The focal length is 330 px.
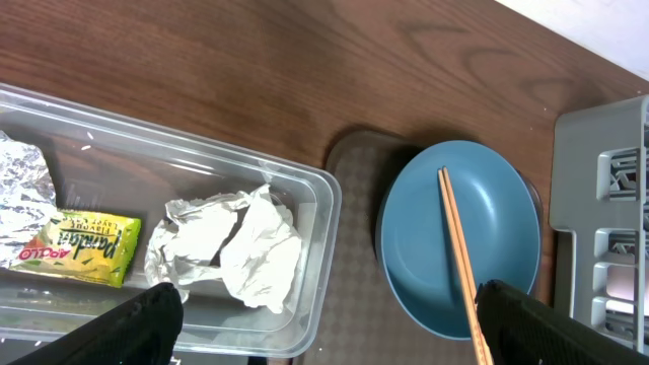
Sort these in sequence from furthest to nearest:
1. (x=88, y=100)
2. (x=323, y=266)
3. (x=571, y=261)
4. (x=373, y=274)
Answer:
(x=571, y=261) > (x=373, y=274) > (x=88, y=100) > (x=323, y=266)

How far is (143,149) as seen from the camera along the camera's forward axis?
0.287 m

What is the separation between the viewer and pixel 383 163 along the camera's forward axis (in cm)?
37.1

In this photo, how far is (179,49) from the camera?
0.313 meters

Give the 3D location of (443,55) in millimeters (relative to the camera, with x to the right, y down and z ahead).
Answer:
(148, -163, 417)

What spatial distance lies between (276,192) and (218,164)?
59 millimetres

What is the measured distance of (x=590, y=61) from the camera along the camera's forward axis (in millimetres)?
512

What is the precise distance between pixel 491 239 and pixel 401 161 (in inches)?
5.88

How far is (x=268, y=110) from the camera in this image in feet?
1.100

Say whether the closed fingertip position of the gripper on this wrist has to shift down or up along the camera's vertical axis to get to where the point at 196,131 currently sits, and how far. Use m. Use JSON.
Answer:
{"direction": "up", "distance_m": 0.083}

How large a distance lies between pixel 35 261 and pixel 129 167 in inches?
3.76

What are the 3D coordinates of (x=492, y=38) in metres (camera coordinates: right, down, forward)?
(0.226, -0.199, 0.447)

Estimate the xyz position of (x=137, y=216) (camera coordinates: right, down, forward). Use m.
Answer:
(-0.166, 0.029, 0.286)

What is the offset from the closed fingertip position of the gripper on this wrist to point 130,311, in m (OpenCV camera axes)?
(-0.043, -0.005, -0.022)

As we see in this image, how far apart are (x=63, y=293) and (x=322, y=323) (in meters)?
0.224

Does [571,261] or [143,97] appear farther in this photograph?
[571,261]

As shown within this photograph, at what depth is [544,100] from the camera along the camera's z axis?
0.470 m

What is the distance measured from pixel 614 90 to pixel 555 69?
133 millimetres

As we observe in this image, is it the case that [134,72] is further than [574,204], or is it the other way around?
[574,204]

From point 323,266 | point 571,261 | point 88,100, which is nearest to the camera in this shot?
point 323,266

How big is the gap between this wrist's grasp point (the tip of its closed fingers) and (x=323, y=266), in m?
0.149

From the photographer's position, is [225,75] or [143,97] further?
[225,75]

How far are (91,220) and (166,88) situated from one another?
0.433 feet

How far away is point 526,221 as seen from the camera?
0.375 m

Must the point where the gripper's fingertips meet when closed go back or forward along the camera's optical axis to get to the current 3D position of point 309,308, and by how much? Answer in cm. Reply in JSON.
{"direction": "forward", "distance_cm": 14.1}

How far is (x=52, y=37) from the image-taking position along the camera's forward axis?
0.918 feet

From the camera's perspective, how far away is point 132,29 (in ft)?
0.988
